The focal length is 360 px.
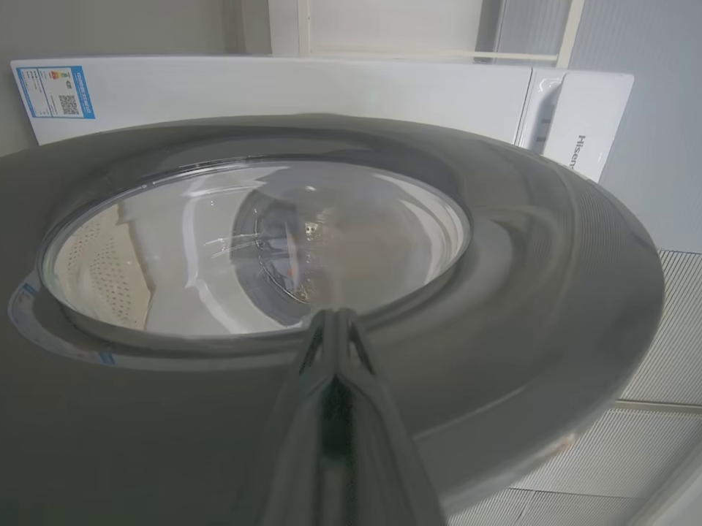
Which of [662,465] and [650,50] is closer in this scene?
[650,50]

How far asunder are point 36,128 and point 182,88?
0.254 metres

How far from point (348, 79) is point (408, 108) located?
0.075m

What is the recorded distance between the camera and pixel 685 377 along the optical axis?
1410 millimetres

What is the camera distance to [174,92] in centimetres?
42.7

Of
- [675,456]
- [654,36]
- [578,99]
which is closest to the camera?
[578,99]

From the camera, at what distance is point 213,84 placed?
415mm

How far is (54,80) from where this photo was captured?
0.439 meters

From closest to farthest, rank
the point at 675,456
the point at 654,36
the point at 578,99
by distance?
the point at 578,99
the point at 654,36
the point at 675,456

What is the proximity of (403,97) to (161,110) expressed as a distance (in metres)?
0.307

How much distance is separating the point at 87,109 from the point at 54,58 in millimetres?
74

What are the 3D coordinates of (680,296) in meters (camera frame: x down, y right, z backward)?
(0.123, 1.186, -1.241)

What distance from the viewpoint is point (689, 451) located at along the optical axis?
1595mm

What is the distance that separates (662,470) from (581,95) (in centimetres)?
220.7

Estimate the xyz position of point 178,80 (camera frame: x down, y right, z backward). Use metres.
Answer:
(-0.224, -0.211, -0.419)

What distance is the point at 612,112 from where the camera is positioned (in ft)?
1.197

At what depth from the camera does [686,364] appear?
137.9cm

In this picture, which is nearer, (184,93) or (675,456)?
(184,93)

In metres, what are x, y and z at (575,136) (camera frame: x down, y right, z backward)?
(-0.138, 0.246, -0.380)

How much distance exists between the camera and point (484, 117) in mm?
382

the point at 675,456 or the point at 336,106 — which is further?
the point at 675,456

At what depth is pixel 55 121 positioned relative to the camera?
0.469m

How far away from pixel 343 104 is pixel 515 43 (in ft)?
2.530
